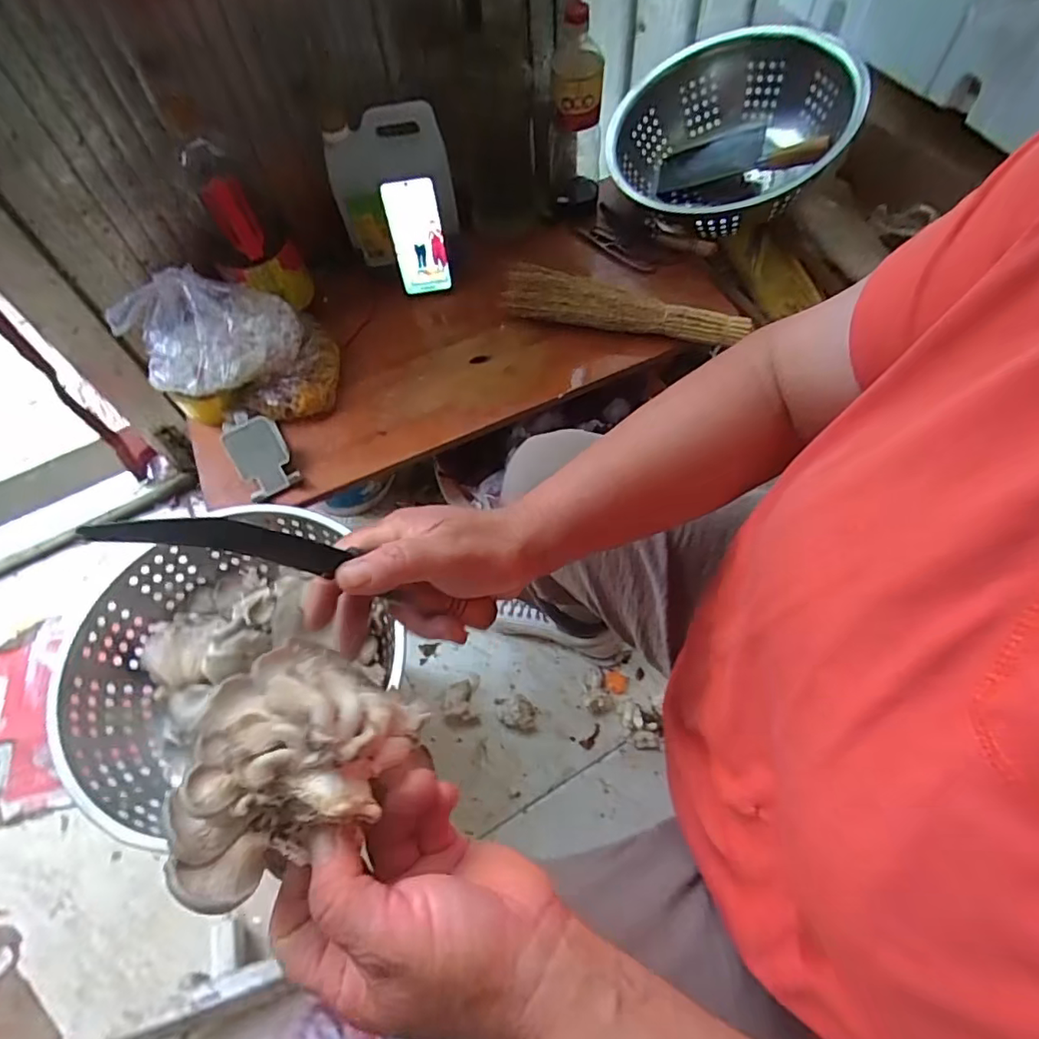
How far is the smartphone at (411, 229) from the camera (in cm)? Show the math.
Edge pixels: (405, 179), (427, 294)
True size parallel to the image plane ≈ 16.7 cm
Size in the image = √((427 - 405)² + (294 - 179)²) = 117 px
Focal length ≈ 570 px
Depth = focal length × true size / size in the image = 570 × 16.7 / 117 = 81.4 cm
